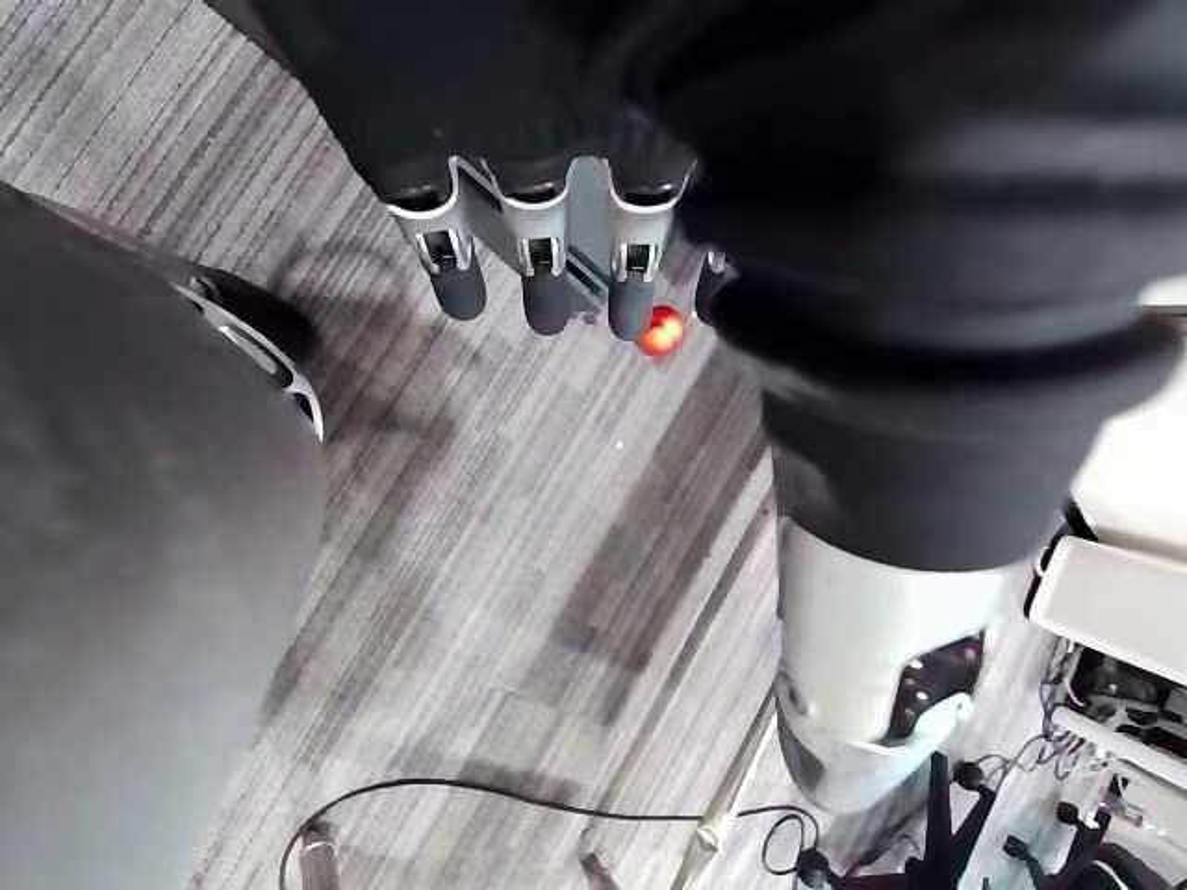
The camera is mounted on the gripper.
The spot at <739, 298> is 57.9 cm above the floor.
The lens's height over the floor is 64.1 cm.
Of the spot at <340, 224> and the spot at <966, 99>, the spot at <966, 99> is higher.
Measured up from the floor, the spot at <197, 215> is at 0.0 cm.
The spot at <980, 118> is 60.7 cm above the floor.
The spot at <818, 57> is 59.8 cm above the floor.
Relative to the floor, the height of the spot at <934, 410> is 60.0 cm.
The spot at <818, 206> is 59.6 cm above the floor.
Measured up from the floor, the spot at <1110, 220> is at 61.2 cm.
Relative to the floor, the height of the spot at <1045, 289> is 60.8 cm.
